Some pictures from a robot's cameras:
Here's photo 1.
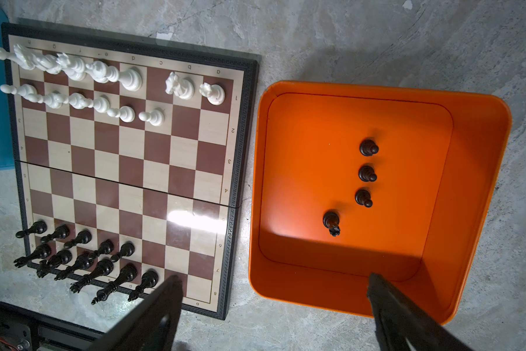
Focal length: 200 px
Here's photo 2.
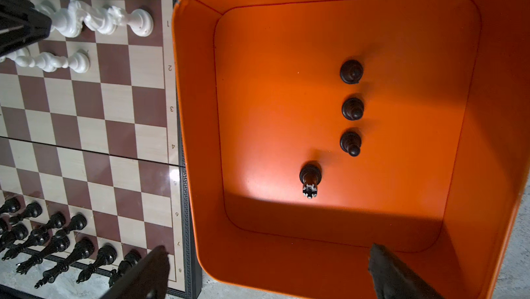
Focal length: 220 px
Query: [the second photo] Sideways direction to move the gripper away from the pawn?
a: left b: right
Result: a
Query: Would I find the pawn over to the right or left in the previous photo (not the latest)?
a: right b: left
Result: b
